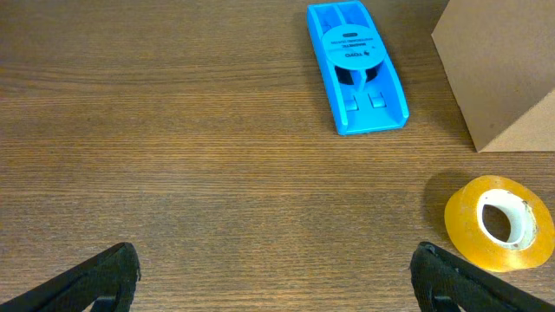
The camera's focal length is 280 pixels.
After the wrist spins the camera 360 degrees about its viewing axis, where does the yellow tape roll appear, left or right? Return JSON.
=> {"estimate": "right"}
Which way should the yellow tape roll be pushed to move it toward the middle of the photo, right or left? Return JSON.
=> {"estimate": "left"}
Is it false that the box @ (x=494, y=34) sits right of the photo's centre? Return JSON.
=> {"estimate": "no"}
